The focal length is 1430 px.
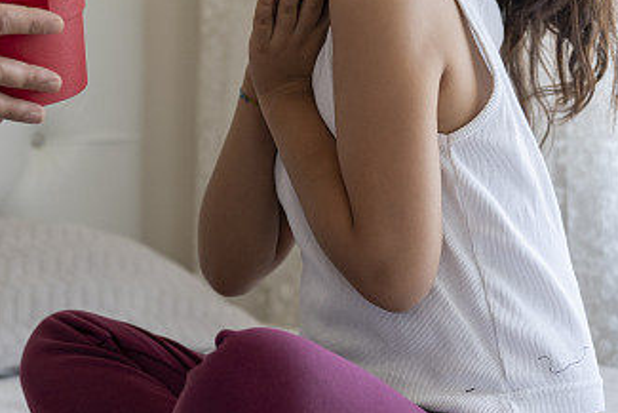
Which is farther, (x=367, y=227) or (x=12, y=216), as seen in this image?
(x=12, y=216)

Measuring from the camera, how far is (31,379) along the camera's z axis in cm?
141

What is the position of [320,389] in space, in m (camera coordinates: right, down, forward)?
(0.01, 0.14, 1.09)

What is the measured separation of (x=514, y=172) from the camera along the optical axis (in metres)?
1.36

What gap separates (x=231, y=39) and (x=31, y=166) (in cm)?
51

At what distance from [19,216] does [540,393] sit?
139 centimetres

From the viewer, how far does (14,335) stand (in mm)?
2033

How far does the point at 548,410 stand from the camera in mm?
1333

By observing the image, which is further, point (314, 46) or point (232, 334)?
point (314, 46)

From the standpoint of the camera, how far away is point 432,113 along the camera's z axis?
127 centimetres

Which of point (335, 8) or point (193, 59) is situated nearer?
point (335, 8)

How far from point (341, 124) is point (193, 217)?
1702 mm

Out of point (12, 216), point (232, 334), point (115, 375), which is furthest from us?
point (12, 216)

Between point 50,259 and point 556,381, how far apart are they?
1.06 m

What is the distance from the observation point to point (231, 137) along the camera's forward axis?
149cm

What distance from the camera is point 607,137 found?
2.29 m

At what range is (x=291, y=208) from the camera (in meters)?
1.40

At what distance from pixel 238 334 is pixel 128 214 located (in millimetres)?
1595

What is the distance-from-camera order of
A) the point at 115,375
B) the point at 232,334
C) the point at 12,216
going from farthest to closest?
the point at 12,216 > the point at 115,375 > the point at 232,334

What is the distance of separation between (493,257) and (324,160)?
18cm

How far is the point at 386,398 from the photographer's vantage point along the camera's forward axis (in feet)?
3.76

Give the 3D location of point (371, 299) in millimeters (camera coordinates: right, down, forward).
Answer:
(55, 82, 1272)

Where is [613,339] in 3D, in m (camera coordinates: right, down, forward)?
(0.49, 0.21, 2.33)
